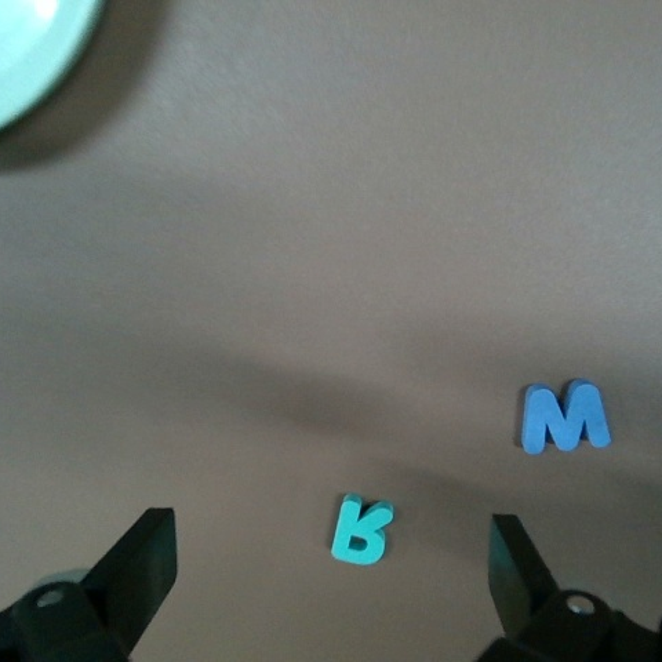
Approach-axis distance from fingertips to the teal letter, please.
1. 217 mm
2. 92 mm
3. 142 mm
2
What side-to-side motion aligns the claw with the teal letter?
7 mm to the right
